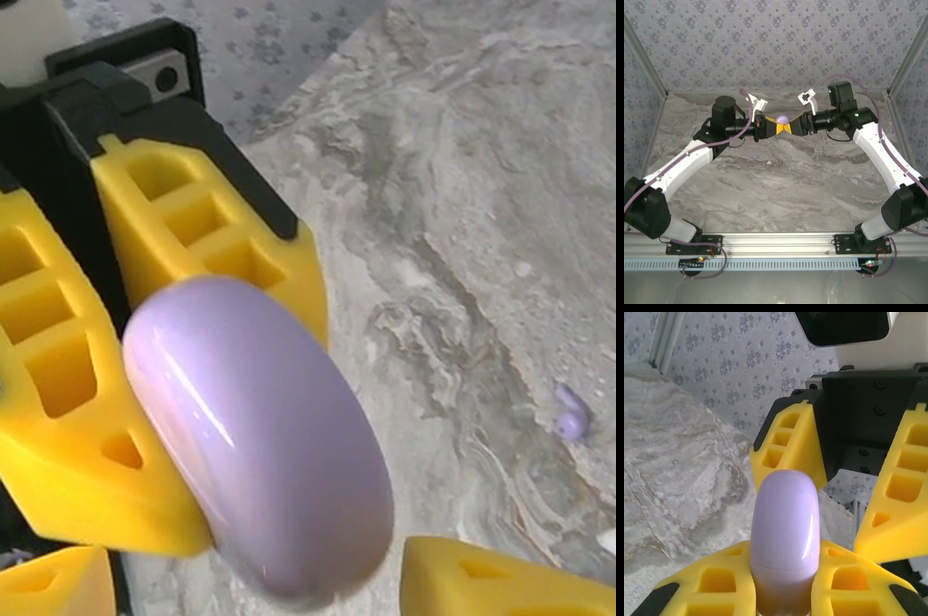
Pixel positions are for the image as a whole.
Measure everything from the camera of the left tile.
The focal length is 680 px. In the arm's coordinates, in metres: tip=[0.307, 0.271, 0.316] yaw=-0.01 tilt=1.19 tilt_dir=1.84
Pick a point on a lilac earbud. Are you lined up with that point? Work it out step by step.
Lilac earbud: at (571, 408)
Going straight down, the gripper lands at: (256, 573)
Offset right in the picture ≈ 0.011 m
Offset up in the picture ≈ 0.157 m
Picture right, in the arm's axes = (cos(yaw), sin(yaw)) = (cos(-0.01), sin(-0.01)) = (1.000, -0.010)
Picture up, in the arm's axes = (-sin(yaw), cos(yaw)) = (0.010, 1.000)
Move = offset right * picture right + offset up * picture up = 0.011 * (1.000, -0.010) + 0.157 * (0.010, 1.000) = (0.013, 0.157) m
Target = tip + move = (0.307, 0.271) + (0.013, 0.157) = (0.320, 0.428) m
Distance to move = sqrt(0.013^2 + 0.157^2) = 0.158 m
Lined up (within 0.02 m)? 0.158 >= 0.02, so no
